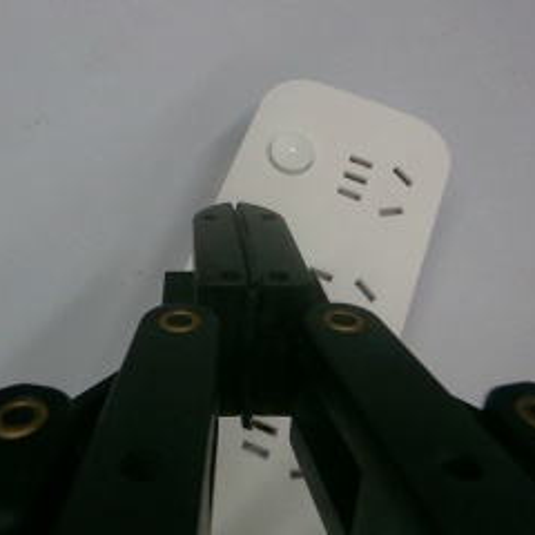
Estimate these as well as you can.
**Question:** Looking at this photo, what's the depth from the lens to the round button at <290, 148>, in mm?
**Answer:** 164 mm

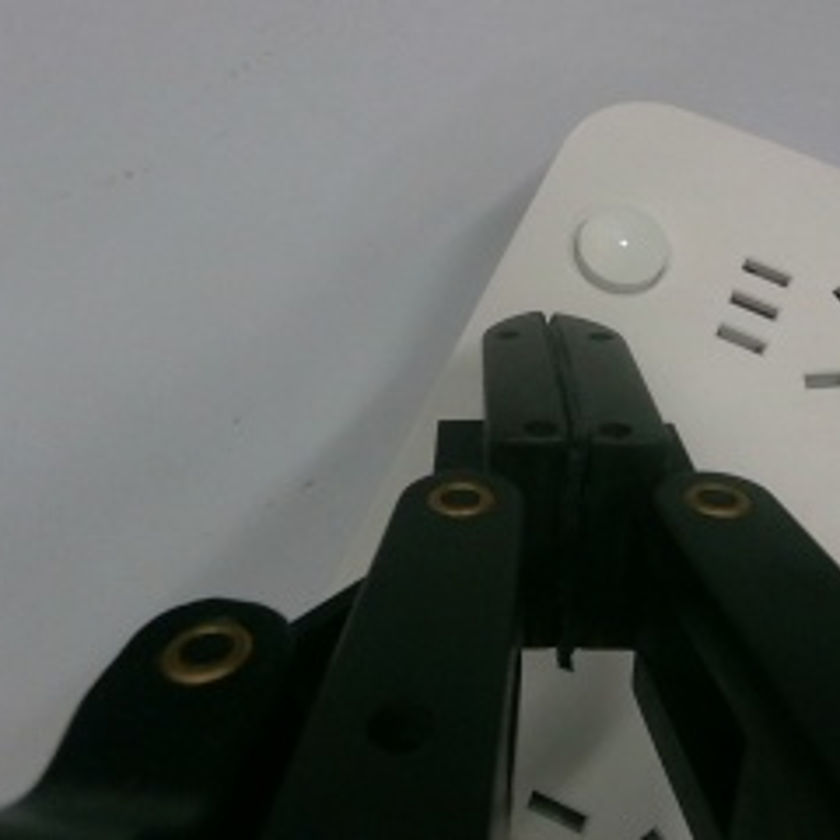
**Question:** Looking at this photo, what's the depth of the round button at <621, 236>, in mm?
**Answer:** 122 mm

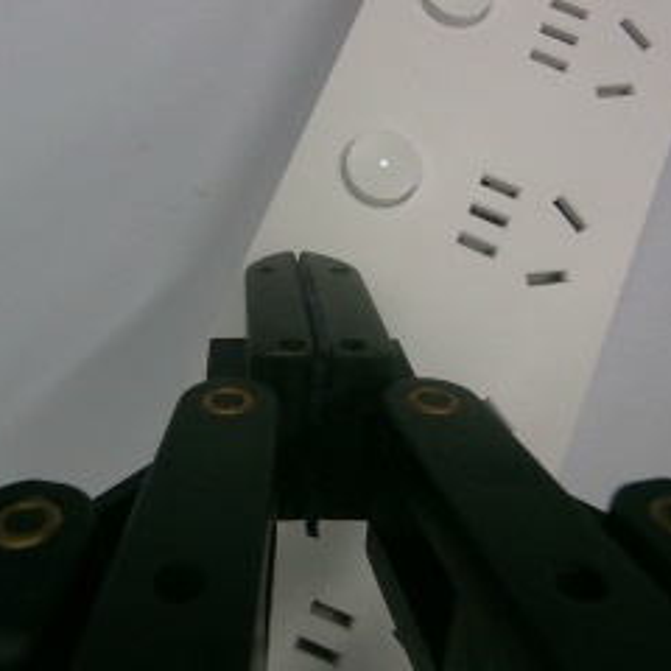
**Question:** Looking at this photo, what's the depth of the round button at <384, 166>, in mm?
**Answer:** 118 mm

